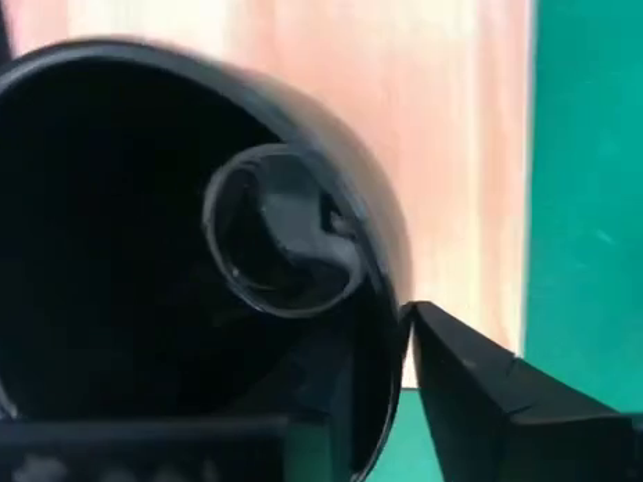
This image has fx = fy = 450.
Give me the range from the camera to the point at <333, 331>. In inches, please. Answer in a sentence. From where the picture was taken, the point at <333, 331> is about 3.4 in away.
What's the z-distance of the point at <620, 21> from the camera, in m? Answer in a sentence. Along the camera's viewing axis, the point at <620, 21> is 0.177 m out.
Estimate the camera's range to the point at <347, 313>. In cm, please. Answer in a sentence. The point at <347, 313> sits 9.6 cm from the camera.
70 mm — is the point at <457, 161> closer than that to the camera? no
